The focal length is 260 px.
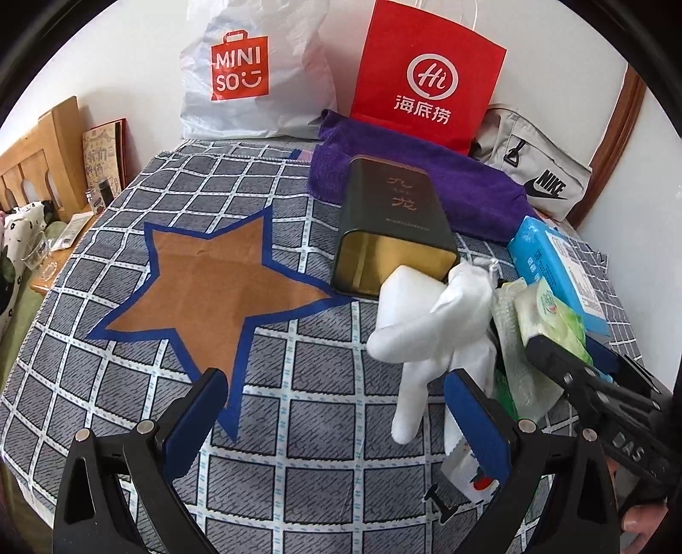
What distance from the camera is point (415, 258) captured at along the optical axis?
0.16 m

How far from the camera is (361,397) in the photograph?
0.485ft

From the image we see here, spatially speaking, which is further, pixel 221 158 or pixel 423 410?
pixel 221 158

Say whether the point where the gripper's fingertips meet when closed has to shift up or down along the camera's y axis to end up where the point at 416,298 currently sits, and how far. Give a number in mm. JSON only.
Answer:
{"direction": "up", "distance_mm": 33}

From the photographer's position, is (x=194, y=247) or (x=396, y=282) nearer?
(x=396, y=282)

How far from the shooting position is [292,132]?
330 millimetres

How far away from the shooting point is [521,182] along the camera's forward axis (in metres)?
0.39

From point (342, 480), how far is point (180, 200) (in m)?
0.29

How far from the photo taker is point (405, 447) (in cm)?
13.4

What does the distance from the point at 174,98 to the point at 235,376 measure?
0.62 m

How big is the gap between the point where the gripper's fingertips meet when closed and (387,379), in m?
0.05

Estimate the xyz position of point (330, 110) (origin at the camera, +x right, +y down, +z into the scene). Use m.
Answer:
(-0.010, -0.278, 0.321)

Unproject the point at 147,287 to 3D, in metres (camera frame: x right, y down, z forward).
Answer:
(-0.147, -0.007, 0.164)

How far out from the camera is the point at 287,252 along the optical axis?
209 millimetres

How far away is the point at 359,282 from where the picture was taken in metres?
0.19

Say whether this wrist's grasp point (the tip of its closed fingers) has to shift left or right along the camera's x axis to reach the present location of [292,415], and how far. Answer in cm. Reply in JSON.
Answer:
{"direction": "left", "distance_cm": 2.5}

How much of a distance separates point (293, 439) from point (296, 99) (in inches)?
15.12

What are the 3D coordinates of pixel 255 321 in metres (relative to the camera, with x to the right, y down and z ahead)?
(-0.054, 0.017, 0.167)

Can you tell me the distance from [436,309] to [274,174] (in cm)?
25.3

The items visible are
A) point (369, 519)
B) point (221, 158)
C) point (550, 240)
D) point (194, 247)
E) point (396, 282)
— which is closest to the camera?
point (369, 519)

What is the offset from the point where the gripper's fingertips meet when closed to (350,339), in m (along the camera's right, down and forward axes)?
(0.009, -0.006, 0.044)

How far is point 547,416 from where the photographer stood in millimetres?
155

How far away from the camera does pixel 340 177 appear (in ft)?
0.78

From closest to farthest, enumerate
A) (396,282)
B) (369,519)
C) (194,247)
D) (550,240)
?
(369,519)
(396,282)
(194,247)
(550,240)

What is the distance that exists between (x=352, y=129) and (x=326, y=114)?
0.05 m

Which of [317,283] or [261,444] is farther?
[317,283]
